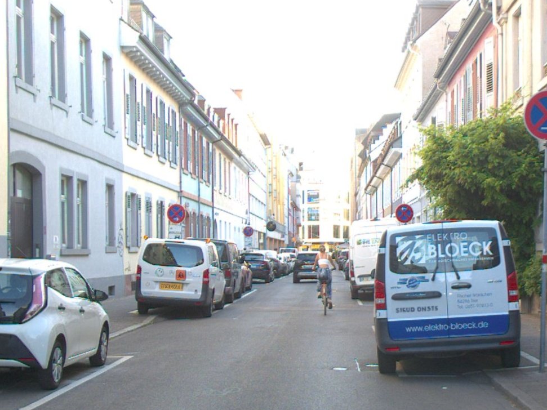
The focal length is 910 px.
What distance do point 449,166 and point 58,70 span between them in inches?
417

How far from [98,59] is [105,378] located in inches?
695

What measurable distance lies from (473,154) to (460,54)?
484 inches

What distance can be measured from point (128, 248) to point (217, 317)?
29.7 feet

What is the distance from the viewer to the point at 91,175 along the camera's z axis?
87.2 feet

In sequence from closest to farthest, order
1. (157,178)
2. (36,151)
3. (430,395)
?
(430,395) → (36,151) → (157,178)

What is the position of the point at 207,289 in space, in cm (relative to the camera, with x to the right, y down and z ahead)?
(-164, 201, 2275)

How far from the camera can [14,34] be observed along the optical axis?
67.1 feet

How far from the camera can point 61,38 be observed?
80.1 feet

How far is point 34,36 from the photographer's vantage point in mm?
21897

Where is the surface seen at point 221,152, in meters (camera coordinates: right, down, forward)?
(-3.23, -3.15, 57.93)

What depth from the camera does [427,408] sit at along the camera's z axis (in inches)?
353

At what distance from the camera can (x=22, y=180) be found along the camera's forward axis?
878 inches

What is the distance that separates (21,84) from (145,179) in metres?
13.6

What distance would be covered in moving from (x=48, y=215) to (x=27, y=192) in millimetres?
756

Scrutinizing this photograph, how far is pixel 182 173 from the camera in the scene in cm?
4225

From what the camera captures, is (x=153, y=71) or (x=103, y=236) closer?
(x=103, y=236)

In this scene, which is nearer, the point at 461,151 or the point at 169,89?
the point at 461,151

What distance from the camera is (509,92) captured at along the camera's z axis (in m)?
23.8

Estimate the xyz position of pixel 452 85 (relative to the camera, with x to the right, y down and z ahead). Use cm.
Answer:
(692, -440, 3500)

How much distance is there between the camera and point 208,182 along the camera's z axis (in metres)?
52.0

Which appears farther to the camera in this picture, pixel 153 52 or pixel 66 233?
pixel 153 52

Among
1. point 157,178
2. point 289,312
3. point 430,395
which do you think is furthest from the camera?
point 157,178
